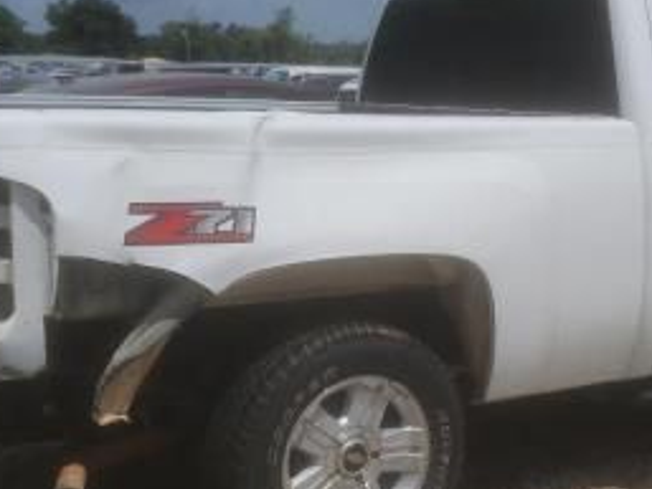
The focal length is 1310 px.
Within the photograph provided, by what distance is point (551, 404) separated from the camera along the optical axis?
4765 millimetres

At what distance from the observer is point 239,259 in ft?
12.2

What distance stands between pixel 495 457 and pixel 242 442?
6.46 feet

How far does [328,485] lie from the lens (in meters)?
4.00

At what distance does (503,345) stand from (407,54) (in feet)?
6.20

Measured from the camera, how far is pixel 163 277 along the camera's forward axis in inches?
143

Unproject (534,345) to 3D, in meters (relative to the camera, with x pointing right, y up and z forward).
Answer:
(0.69, -0.34, 4.31)

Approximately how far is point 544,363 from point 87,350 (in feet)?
5.07

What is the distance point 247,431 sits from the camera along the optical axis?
3.81 meters

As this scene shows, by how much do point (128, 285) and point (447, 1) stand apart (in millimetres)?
2445

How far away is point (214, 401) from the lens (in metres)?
4.02

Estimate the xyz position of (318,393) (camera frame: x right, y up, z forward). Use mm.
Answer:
(-21, -446, 3898)

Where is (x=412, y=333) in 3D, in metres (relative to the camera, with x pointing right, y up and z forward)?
(0.29, -0.30, 4.33)

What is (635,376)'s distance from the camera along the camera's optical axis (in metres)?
4.65

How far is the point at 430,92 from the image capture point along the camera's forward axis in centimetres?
561

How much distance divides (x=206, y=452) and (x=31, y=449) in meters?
1.98

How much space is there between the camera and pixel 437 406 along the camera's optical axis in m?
4.11

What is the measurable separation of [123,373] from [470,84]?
238 centimetres
